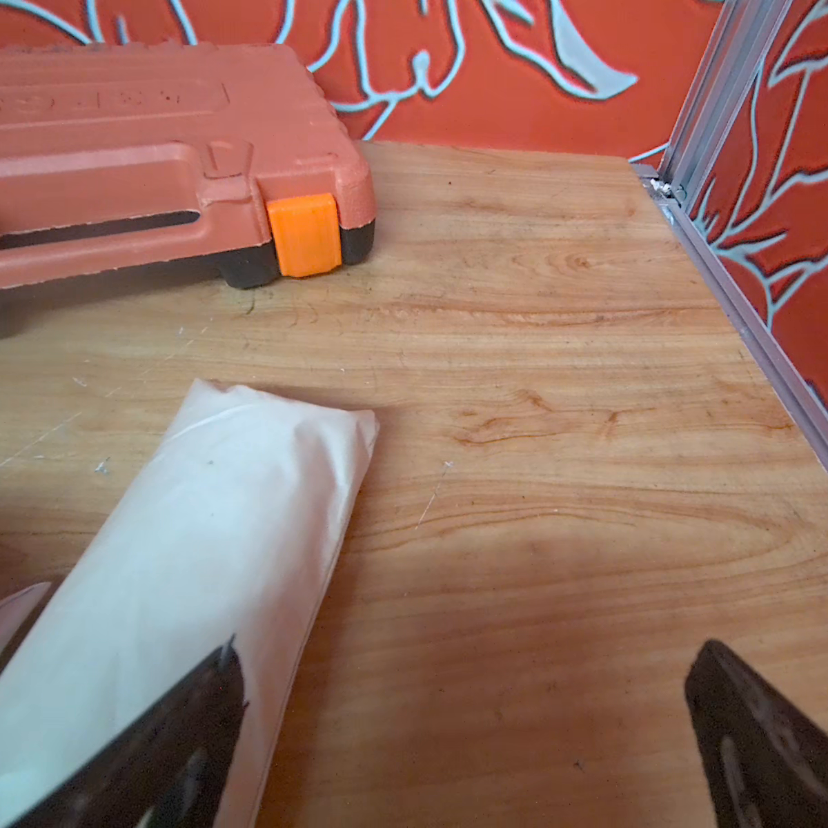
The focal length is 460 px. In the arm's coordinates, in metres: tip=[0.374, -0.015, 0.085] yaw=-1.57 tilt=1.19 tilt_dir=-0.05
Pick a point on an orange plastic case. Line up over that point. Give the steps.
Orange plastic case: at (58, 158)
Going straight down, the gripper lands at: (447, 731)
Error right in the image: about -0.195 m
Error up in the image: about 0.198 m
Image right, in the arm's axes = (cos(yaw), sin(yaw)) = (cos(-1.57), sin(-1.57)) = (0.001, -1.000)
Image up, in the arm's axes = (-sin(yaw), cos(yaw)) = (1.000, 0.001)
Move = error right * image right + error up * image up = -0.195 * (0.001, -1.000) + 0.198 * (1.000, 0.001) = (0.198, 0.195) m
Goal = tip + move = (0.374, -0.015) + (0.198, 0.195) = (0.572, 0.180) m
Length of the move = sqrt(0.198^2 + 0.195^2) = 0.278 m
Lined up already (within 0.02 m)? 0.278 >= 0.02, so no
